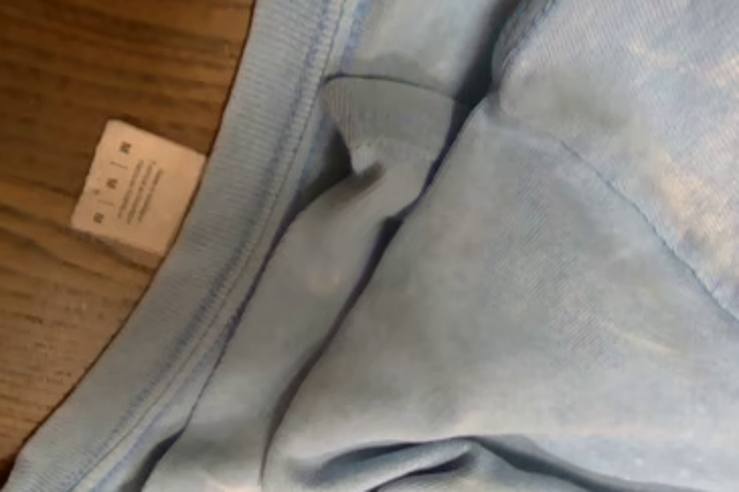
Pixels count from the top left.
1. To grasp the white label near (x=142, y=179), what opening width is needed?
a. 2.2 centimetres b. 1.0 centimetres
a
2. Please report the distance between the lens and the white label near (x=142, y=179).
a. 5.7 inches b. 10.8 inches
a
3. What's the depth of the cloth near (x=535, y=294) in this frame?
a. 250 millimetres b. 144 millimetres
b
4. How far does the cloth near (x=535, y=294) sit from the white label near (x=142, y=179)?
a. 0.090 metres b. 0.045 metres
a
